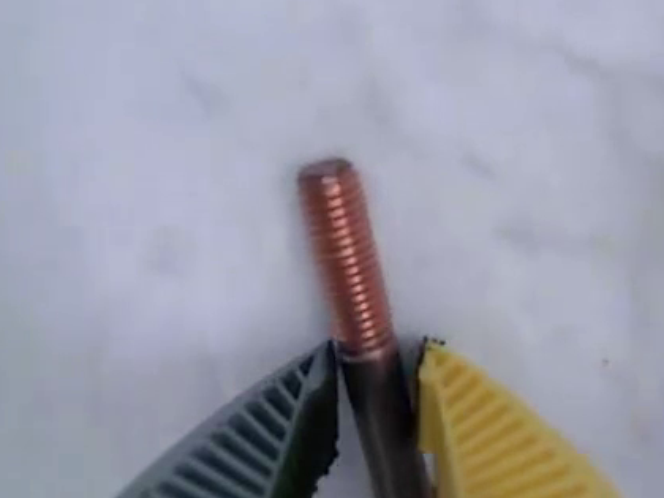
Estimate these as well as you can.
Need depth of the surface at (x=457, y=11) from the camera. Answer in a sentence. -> The distance from the camera to the surface at (x=457, y=11) comes out to 106 mm.
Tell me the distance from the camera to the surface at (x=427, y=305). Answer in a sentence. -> The surface at (x=427, y=305) has a depth from the camera of 123 mm.
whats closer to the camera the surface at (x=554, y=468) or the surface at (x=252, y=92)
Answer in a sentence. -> Comparing how far the surface at (x=554, y=468) and the surface at (x=252, y=92) are from the camera, the nearer is the surface at (x=554, y=468).
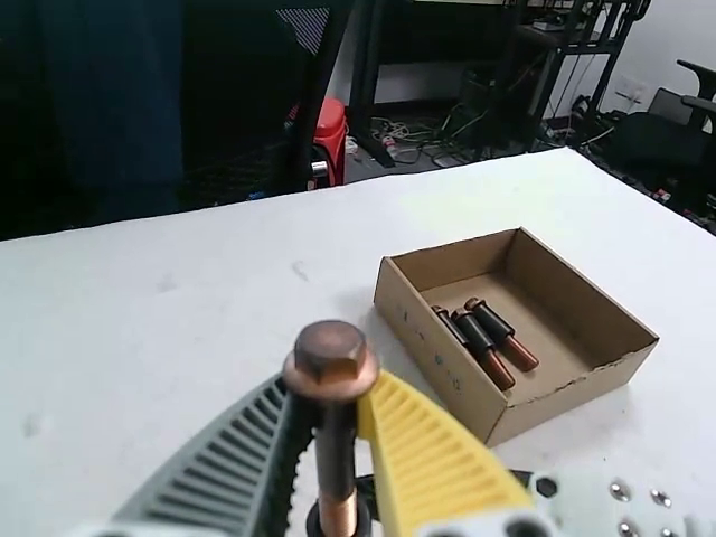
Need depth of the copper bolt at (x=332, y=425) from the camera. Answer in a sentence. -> The distance from the camera to the copper bolt at (x=332, y=425) comes out to 117 mm.
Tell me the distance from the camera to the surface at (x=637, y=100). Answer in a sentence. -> The surface at (x=637, y=100) has a depth from the camera of 2515 mm.
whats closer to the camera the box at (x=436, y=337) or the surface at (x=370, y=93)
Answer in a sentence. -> Comparing how far the box at (x=436, y=337) and the surface at (x=370, y=93) are from the camera, the nearer is the box at (x=436, y=337).
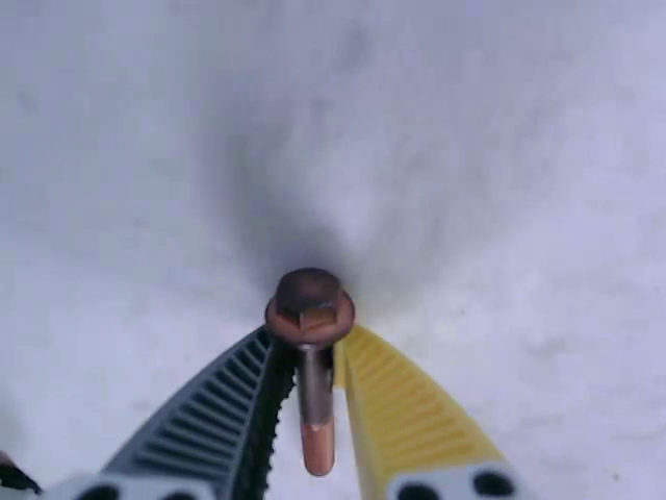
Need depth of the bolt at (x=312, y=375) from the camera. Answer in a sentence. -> The distance from the camera to the bolt at (x=312, y=375) comes out to 116 mm.
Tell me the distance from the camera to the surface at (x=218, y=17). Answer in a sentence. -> The surface at (x=218, y=17) has a depth from the camera of 95 mm.
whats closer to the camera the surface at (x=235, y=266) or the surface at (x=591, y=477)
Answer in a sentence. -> Comparing how far the surface at (x=235, y=266) and the surface at (x=591, y=477) are from the camera, the nearer is the surface at (x=235, y=266).
